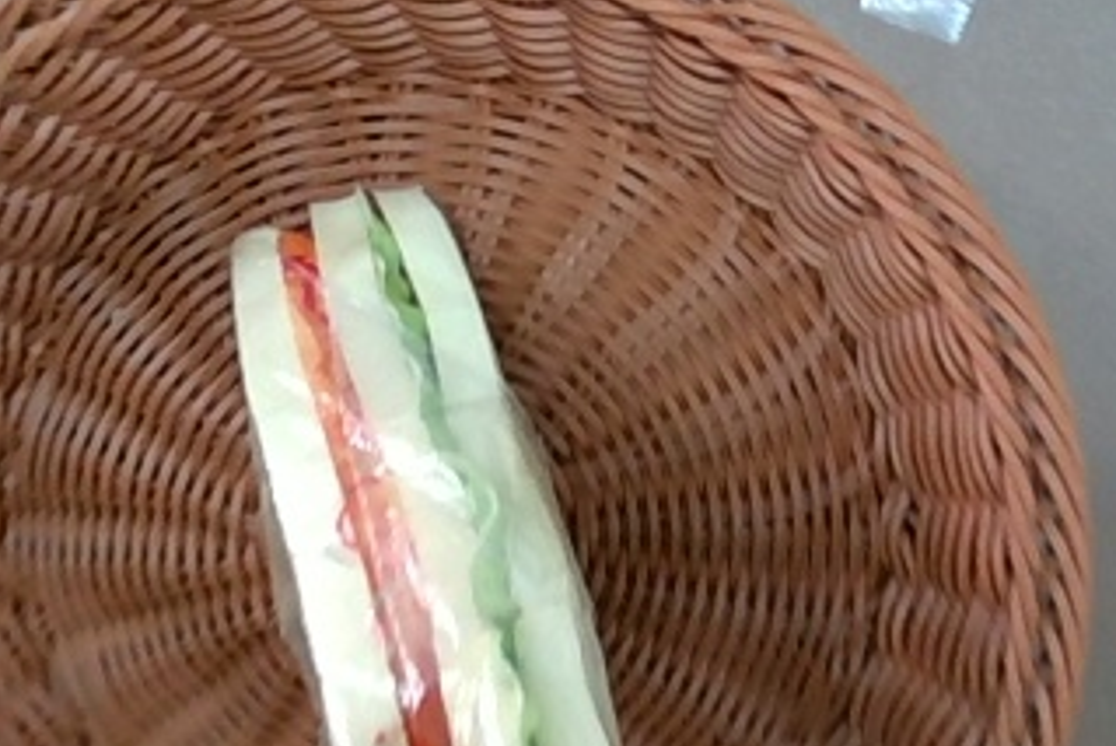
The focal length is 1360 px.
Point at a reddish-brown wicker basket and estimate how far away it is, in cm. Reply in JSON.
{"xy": [778, 355], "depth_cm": 32.2}
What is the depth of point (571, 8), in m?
0.281
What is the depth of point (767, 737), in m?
0.333
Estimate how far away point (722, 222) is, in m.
0.319
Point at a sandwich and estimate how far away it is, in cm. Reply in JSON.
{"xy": [428, 569], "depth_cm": 24.3}
